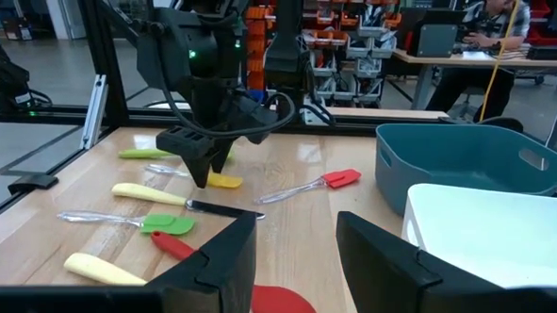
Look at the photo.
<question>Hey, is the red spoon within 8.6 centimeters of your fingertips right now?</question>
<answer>No</answer>
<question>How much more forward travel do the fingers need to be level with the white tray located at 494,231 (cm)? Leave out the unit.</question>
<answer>16.7</answer>
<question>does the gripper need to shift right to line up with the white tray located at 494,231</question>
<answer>Yes</answer>
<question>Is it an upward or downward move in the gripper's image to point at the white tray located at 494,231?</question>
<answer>down</answer>
